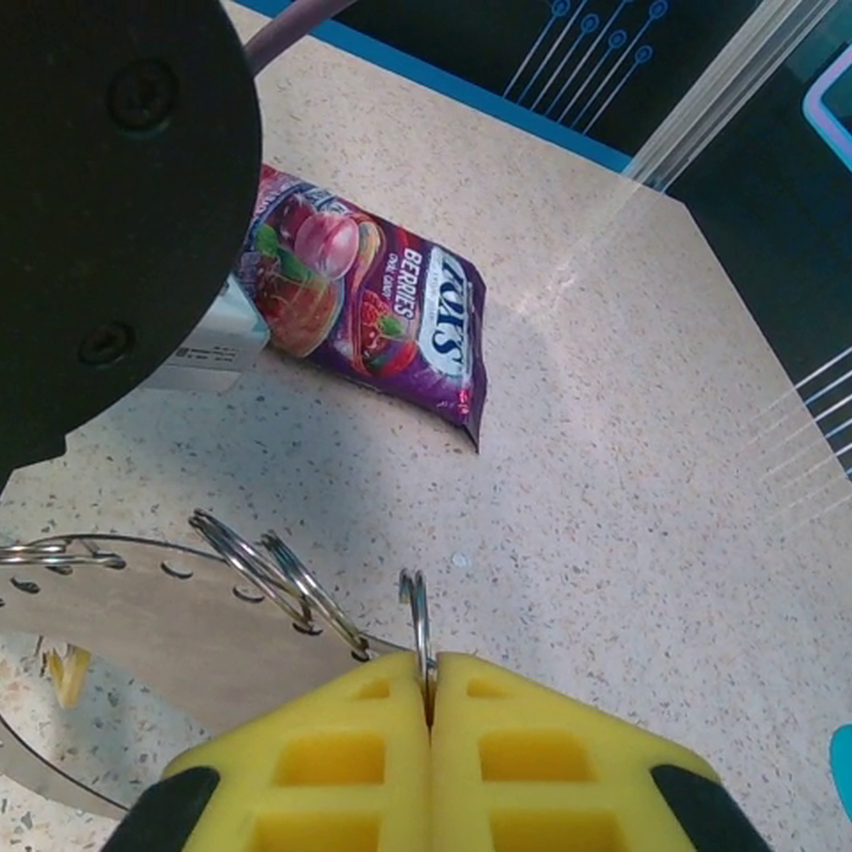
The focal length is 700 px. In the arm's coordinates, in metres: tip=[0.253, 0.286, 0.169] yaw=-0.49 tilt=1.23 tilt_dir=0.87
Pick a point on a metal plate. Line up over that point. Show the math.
Metal plate: at (228, 657)
Where the gripper would land: below the picture
Error right in the picture ≈ -0.021 m
Error up in the picture ≈ 0.010 m
Picture right, in the arm's axes = (cos(yaw), sin(yaw)) = (cos(-0.49), sin(-0.49)) = (0.882, -0.471)
Picture up, in the arm's axes = (-sin(yaw), cos(yaw)) = (0.471, 0.882)
Move = error right · picture right + error up · picture up = -0.021 · (0.882, -0.471) + 0.010 · (0.471, 0.882) = (-0.014, 0.019) m
Goal = tip + move = (0.253, 0.286) + (-0.014, 0.019) = (0.239, 0.305) m
Length of the move = √((-0.014)² + 0.019²) = 0.024 m
Lined up before the move (within 0.02 m)? 0.024 ≥ 0.02, so no
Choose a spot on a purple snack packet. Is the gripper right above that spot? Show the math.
Purple snack packet: at (361, 297)
Where the gripper would land: below the picture
Error right in the picture ≈ 0.035 m
Error up in the picture ≈ 0.242 m
Picture right, in the arm's axes = (cos(yaw), sin(yaw)) = (cos(-0.49), sin(-0.49)) = (0.882, -0.471)
Picture up, in the arm's axes = (-sin(yaw), cos(yaw)) = (0.471, 0.882)
Move = error right · picture right + error up · picture up = 0.035 · (0.882, -0.471) + 0.242 · (0.471, 0.882) = (0.145, 0.197) m
Goal = tip + move = (0.253, 0.286) + (0.145, 0.197) = (0.398, 0.483) m
Length of the move = √(0.145² + 0.197²) = 0.245 m
Lined up (within 0.02 m)? 0.245 ≥ 0.02, so no
